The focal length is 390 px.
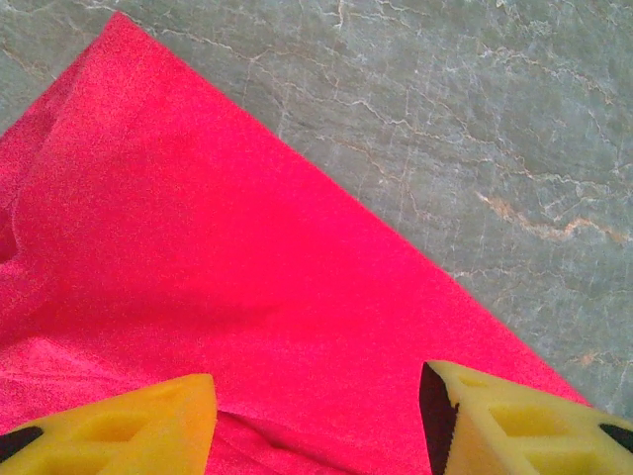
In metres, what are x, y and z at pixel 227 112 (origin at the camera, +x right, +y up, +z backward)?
(-0.035, 0.053, -0.162)

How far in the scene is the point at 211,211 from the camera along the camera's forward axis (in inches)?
6.42

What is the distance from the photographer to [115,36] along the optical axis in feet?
0.454

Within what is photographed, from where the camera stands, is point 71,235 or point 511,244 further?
point 511,244

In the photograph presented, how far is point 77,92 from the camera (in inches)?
5.27

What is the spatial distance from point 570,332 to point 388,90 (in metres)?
0.236

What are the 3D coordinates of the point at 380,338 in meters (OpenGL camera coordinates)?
(0.037, -0.054, -0.209)

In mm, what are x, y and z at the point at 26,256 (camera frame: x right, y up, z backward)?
(-98, -6, -133)

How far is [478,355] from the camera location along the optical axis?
0.811 ft

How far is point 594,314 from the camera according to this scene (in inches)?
12.07

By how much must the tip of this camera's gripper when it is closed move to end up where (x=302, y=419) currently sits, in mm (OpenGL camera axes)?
(-6, -56, -101)

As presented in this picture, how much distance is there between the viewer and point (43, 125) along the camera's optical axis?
5.21 inches

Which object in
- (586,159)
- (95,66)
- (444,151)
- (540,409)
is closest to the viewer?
(540,409)

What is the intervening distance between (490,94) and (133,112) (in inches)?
7.84

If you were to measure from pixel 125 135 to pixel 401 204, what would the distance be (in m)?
0.139

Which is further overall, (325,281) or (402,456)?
(402,456)

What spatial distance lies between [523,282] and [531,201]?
0.182 feet

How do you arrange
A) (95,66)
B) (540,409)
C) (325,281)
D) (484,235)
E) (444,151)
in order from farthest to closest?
(484,235) → (444,151) → (325,281) → (95,66) → (540,409)

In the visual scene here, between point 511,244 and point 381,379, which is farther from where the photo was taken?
point 511,244

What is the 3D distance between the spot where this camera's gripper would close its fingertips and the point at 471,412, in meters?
0.038

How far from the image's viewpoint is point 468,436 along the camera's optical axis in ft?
0.218

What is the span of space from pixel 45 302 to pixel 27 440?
9.0 centimetres

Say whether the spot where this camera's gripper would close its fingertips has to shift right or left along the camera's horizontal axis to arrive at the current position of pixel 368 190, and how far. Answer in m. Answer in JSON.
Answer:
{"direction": "right", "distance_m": 0.028}

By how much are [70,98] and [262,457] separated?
175mm

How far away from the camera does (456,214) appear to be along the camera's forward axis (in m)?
0.232

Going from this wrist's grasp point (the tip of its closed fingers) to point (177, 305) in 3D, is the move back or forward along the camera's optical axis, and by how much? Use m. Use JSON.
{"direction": "forward", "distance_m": 0.067}

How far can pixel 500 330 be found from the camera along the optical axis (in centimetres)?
25.8
